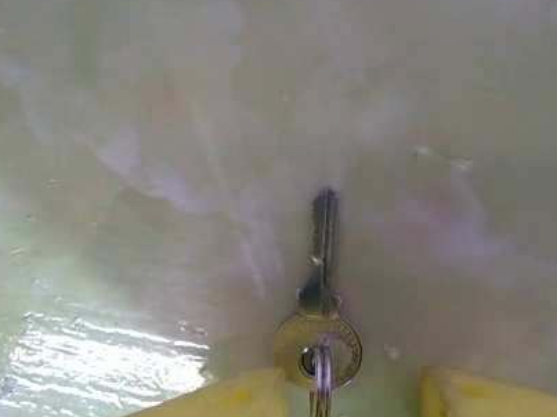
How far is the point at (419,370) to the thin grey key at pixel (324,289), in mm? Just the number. 22
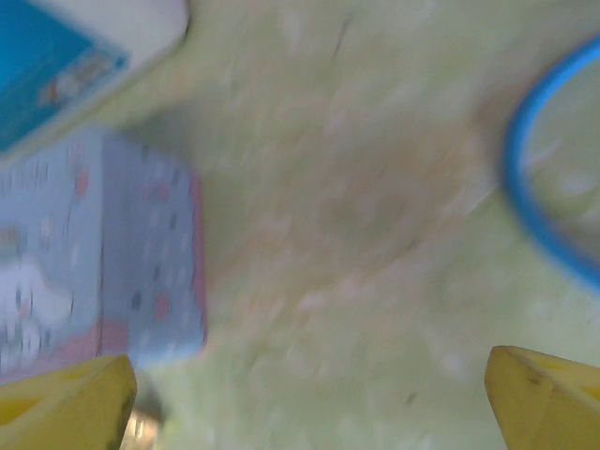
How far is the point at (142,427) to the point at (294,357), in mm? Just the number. 107
